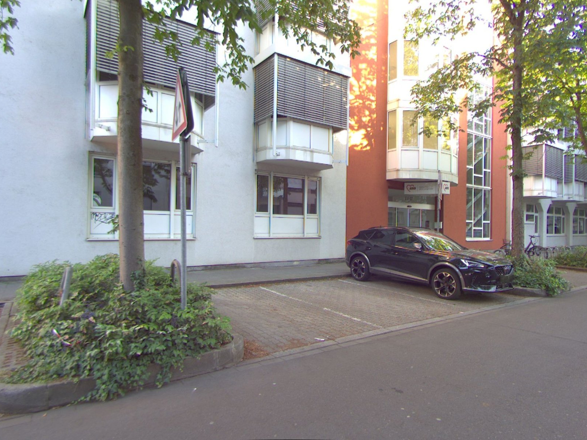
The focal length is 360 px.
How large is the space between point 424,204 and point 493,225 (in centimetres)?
625

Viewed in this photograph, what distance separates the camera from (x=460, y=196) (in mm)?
19107

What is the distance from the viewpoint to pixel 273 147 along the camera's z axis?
10.7m

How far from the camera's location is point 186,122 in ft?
13.3

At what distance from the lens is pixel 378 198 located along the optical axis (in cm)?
1537

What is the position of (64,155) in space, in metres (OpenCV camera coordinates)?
(-5.46, -1.48, 8.61)

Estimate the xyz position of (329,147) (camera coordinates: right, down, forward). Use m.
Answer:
(1.22, -2.33, 12.14)

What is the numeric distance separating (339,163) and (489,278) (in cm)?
730

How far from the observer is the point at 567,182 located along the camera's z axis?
2451cm

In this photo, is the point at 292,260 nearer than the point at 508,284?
No

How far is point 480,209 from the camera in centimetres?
2057

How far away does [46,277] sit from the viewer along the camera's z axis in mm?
4752

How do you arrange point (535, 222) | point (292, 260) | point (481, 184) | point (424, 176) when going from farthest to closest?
point (535, 222) → point (481, 184) → point (424, 176) → point (292, 260)

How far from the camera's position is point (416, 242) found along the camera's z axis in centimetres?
871

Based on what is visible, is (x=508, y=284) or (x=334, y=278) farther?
(x=334, y=278)

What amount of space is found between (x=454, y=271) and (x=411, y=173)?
7.91 metres

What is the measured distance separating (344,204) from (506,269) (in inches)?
274

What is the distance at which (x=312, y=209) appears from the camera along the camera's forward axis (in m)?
14.9

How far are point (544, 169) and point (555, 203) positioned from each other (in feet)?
22.4

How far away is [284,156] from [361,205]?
509cm

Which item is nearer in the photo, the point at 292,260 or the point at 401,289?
the point at 401,289

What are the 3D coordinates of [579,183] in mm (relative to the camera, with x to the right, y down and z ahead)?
(21709, -2649, 27477)

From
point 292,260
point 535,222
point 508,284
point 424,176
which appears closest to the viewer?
point 508,284
